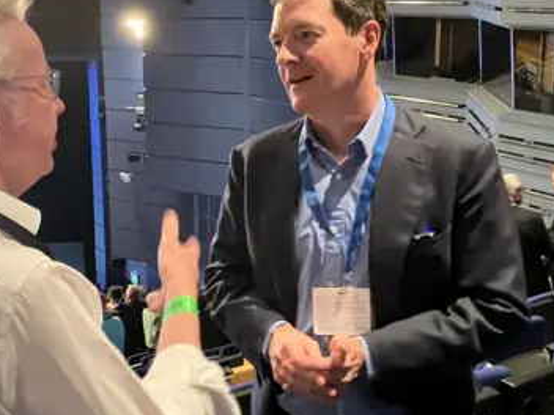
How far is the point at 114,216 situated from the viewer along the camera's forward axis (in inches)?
548

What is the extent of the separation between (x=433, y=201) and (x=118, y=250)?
1278cm

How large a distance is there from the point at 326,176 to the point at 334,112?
0.42ft

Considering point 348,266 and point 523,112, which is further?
point 523,112

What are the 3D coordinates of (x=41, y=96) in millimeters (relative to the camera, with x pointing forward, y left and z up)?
(1102, 327, 155)

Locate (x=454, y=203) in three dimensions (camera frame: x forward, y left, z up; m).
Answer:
(1.54, -0.33, 0.01)

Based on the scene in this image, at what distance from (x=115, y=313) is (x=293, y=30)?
5712mm

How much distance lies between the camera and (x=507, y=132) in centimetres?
928

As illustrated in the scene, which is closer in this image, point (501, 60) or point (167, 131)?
point (501, 60)

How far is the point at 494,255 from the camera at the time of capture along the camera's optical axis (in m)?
1.53

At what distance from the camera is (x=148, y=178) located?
1310cm

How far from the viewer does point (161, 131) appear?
12.6 meters

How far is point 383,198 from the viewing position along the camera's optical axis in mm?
1520

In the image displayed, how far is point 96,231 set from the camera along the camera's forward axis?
13.3 metres

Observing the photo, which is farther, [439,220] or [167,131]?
[167,131]

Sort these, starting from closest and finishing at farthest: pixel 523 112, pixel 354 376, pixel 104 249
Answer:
pixel 354 376 → pixel 523 112 → pixel 104 249

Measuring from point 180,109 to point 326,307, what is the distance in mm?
11109

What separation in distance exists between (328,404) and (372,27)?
729mm

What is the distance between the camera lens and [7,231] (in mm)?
1045

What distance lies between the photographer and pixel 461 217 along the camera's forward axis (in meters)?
1.54

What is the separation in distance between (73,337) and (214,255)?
79 centimetres

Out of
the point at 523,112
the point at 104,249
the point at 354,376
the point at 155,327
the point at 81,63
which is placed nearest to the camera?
the point at 354,376

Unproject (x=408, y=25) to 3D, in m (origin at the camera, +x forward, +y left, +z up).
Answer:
(11.10, -1.74, 2.43)
